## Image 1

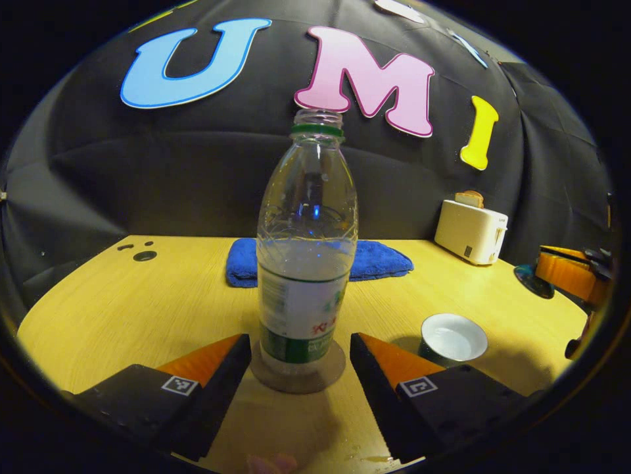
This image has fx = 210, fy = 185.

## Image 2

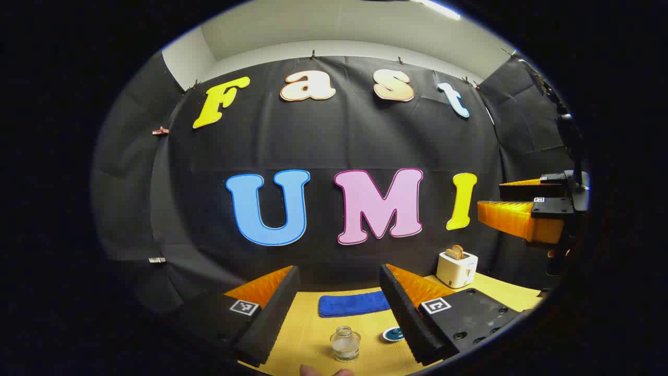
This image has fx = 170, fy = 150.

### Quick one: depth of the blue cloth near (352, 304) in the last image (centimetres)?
56.3 cm

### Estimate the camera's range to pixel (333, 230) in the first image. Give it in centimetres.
10.3 cm

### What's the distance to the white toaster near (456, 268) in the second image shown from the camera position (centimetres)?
51.2 cm

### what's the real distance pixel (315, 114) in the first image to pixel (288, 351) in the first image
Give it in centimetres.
16.9 cm

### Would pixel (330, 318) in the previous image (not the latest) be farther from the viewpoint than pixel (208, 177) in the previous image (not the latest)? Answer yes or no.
No

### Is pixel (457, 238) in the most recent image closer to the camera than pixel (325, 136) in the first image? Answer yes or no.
No

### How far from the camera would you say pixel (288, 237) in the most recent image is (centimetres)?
58.7 cm

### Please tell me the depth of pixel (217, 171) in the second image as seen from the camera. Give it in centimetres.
55.9 cm

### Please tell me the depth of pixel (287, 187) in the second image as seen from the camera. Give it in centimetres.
58.0 cm

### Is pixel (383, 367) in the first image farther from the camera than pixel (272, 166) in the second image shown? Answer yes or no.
No

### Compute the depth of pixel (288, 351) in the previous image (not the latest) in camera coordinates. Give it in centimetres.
13.0 cm

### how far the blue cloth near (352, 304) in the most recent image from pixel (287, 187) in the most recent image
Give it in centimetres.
60.6 cm

